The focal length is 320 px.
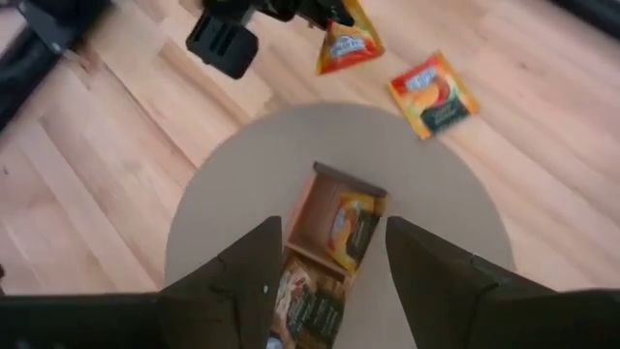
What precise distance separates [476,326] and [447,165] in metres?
0.283

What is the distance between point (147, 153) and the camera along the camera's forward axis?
1.350ft

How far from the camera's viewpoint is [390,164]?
332 mm

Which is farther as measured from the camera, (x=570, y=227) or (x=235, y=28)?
(x=570, y=227)

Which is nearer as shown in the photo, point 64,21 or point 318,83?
point 318,83

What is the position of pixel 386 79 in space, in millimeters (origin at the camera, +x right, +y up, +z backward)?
(87, 108, -344)

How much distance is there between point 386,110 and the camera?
1.116 ft

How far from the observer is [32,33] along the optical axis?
464mm

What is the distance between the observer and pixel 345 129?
34.9 centimetres

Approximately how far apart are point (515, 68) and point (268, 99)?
0.265 m

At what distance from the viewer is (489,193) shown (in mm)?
305

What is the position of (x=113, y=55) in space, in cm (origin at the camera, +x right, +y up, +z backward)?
(-27.8, 17.4, -44.7)

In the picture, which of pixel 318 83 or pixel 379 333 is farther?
pixel 318 83

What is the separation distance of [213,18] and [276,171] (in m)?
0.190

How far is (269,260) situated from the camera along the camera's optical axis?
0.081 meters

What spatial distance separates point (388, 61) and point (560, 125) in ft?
0.583

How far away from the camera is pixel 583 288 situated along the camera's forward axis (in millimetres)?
285

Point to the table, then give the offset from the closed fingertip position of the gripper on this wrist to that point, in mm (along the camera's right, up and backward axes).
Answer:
(228, 213), offset (-104, -25, -262)
